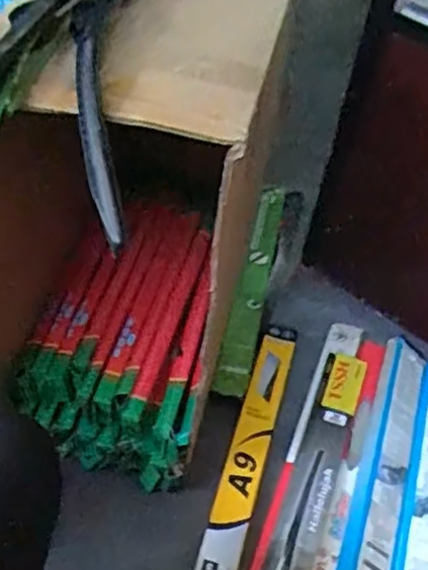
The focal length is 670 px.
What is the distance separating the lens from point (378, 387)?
1.05 meters

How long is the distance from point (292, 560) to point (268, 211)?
0.69 meters

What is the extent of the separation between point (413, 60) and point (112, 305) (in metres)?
0.56

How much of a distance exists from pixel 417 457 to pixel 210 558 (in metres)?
0.35

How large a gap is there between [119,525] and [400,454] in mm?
409

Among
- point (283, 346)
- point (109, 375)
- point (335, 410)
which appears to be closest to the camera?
point (109, 375)

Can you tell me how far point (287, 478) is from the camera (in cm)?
92.0

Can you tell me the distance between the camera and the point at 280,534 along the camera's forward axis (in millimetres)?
841

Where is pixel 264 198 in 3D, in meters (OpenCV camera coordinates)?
(0.094, -0.160, 1.329)

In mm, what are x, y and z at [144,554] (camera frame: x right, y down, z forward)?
(-92, 359, 852)

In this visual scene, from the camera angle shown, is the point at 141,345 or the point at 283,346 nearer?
the point at 141,345

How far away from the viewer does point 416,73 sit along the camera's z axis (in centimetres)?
106.6

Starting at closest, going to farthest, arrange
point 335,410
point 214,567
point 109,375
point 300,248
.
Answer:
1. point 214,567
2. point 109,375
3. point 335,410
4. point 300,248

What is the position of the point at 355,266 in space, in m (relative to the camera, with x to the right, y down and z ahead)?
(0.250, -0.029, 1.231)

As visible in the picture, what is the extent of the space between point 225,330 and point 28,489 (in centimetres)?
58.0

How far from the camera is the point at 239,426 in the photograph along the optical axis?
38.04 inches

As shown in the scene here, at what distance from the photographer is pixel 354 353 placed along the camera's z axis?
1.11 m

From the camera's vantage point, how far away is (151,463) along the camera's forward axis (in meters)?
0.88

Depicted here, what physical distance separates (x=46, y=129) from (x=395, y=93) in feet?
2.00

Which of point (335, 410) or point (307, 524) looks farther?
point (335, 410)

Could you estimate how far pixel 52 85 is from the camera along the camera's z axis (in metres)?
0.61

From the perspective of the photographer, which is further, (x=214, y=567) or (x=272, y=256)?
(x=272, y=256)

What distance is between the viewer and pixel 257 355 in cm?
107.2
